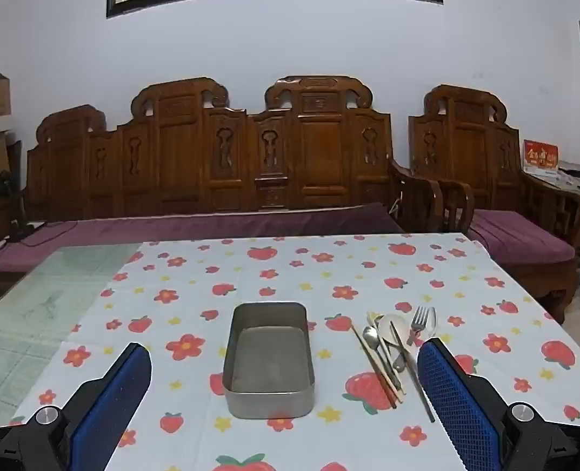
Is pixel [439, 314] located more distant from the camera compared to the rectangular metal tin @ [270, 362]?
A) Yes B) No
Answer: A) Yes
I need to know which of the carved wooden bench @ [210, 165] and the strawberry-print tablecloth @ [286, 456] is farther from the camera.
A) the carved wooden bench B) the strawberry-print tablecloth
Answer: A) the carved wooden bench
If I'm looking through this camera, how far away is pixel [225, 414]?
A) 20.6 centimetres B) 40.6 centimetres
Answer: B) 40.6 centimetres
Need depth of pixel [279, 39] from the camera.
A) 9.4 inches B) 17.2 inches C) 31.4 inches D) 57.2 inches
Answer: D) 57.2 inches
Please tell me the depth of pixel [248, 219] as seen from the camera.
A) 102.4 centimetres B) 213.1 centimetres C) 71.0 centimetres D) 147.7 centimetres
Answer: D) 147.7 centimetres
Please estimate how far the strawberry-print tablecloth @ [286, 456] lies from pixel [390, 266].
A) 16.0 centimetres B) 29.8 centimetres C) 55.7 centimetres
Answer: C) 55.7 centimetres
